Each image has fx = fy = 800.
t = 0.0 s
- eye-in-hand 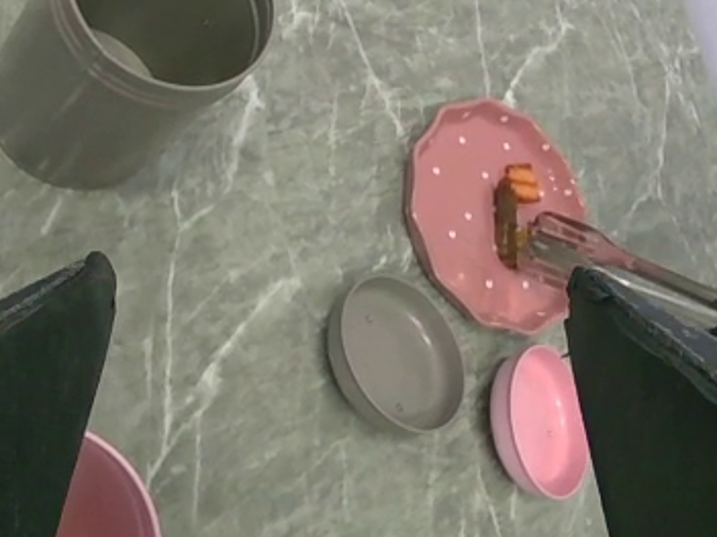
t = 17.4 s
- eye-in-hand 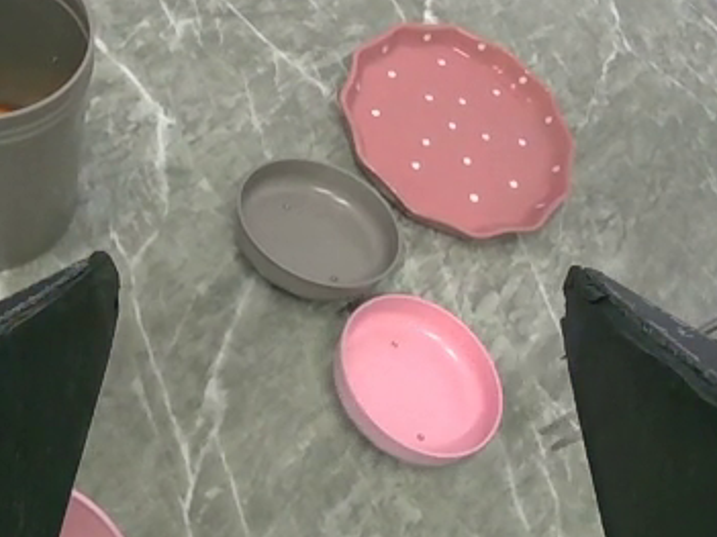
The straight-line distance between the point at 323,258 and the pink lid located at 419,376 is 101 mm.
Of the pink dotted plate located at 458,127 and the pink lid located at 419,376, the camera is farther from the pink dotted plate.
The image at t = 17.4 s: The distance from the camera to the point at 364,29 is 649 mm.
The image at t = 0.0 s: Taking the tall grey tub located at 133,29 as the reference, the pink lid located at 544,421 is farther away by 167 mm.
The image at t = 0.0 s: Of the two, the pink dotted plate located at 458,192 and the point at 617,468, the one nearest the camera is the point at 617,468.
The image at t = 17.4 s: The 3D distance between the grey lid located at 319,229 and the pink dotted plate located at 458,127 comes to 152 mm.
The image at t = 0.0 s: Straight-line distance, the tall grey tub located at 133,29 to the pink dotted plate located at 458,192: 283 mm.
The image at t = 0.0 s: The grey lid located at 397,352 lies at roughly 580 mm from the camera.
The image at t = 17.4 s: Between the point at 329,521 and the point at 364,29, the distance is 385 mm.
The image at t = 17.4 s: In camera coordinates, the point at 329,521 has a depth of 475 mm.
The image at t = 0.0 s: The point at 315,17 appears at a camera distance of 603 mm.
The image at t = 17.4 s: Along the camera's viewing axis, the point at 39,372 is 119 mm out.
